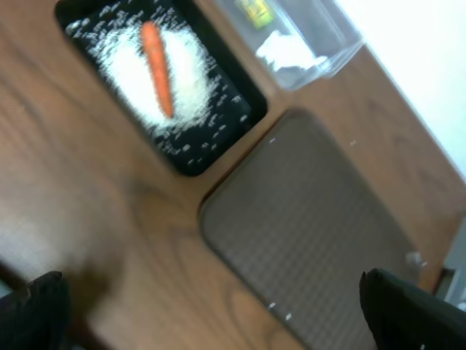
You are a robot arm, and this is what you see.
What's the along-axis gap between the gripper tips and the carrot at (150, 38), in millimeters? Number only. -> 397
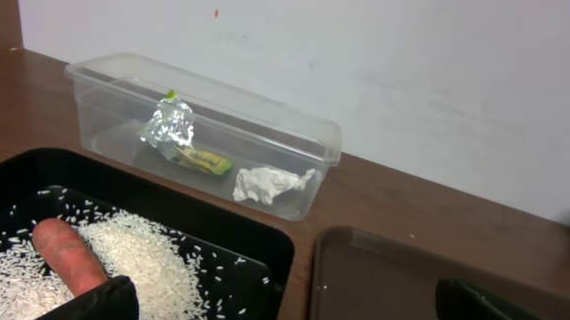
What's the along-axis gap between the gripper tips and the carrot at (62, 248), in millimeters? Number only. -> 127
